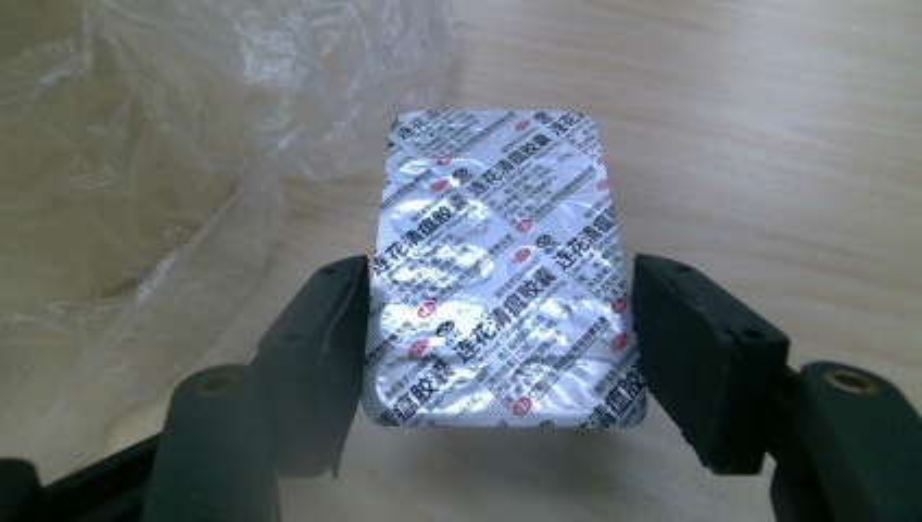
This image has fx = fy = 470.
(1) the foil blister pack broader than 0.04 m
(a) Yes (b) No
Solution: a
(2) How far off is the foil blister pack from whoever took this picture?
(a) 0.05 m (b) 0.09 m
Solution: b
